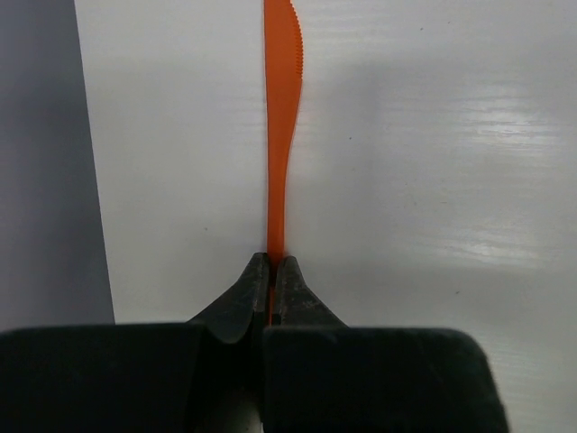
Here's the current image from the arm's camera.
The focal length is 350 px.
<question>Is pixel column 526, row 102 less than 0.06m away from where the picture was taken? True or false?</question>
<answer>False</answer>
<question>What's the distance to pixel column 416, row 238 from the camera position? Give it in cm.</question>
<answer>14.1cm</answer>
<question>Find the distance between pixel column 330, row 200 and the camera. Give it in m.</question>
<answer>0.142m</answer>
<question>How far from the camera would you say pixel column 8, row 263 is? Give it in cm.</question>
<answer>15.1cm</answer>
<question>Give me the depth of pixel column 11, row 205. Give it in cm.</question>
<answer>14.9cm</answer>
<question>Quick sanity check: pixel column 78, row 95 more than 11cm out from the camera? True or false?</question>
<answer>True</answer>
